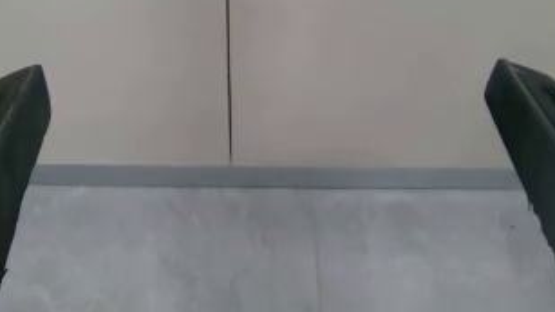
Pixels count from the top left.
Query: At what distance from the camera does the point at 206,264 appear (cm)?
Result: Approximately 89.2 cm
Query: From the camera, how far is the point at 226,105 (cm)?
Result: Approximately 77.1 cm
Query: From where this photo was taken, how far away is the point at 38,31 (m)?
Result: Approximately 0.665 m
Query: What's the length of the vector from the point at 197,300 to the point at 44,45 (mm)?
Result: Approximately 413 mm
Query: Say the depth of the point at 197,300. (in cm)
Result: Approximately 85.1 cm
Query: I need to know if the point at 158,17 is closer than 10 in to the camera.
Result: No
